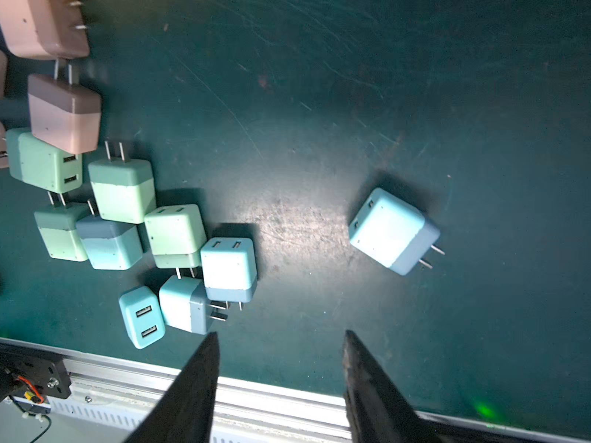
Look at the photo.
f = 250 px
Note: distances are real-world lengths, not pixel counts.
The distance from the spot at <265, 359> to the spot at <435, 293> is 17.5 cm.
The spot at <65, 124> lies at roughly 17.0 cm from the camera.
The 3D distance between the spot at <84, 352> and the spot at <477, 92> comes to 46.8 cm.
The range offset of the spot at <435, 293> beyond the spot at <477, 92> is 5.5 cm.
